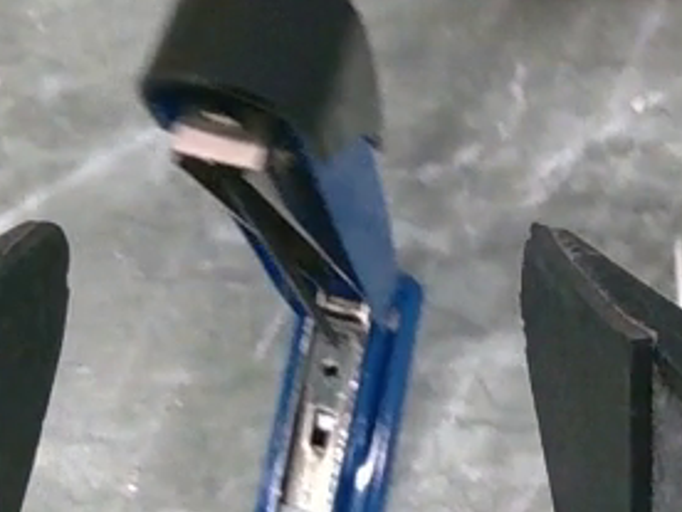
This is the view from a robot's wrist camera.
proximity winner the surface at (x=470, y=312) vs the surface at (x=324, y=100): surface at (x=324, y=100)
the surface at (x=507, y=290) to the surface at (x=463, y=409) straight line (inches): 1.4
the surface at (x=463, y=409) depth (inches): 11.7
